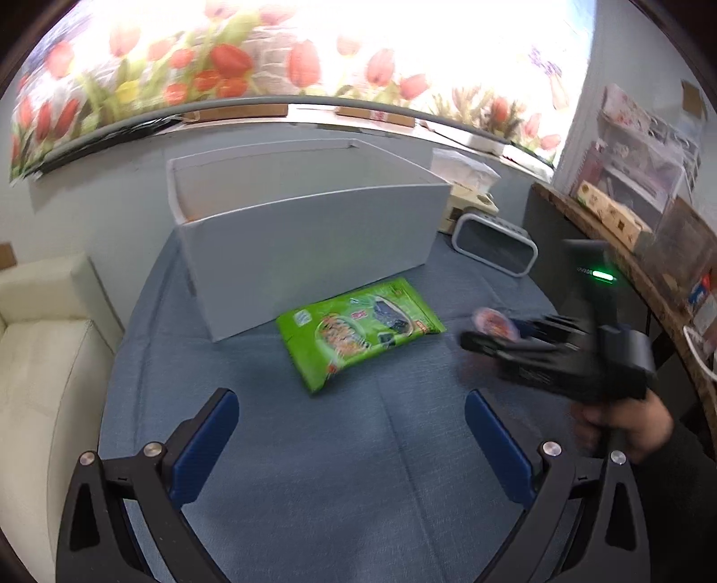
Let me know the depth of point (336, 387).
21.9 cm

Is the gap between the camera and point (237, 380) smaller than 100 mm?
No

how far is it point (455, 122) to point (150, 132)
64.6 cm

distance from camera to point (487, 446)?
8.6 cm

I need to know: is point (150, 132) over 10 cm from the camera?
Yes

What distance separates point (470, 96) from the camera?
43.6 cm

